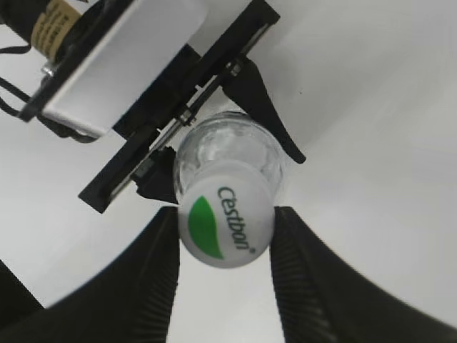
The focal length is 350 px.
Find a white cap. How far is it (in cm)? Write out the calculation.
Position in the image: (226, 212)
Edge pixels: (226, 161), (226, 267)
Apparent size = 267 - 161 = 106 px
Real size: about 3.3 cm
Distance from the camera = focal length * real size / apparent size = 350 * 3.3 / 106 = 10.9 cm
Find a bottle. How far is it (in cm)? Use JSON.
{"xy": [230, 162], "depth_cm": 11.4}
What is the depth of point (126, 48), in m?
0.111
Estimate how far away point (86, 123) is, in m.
0.119
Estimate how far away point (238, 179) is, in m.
0.102
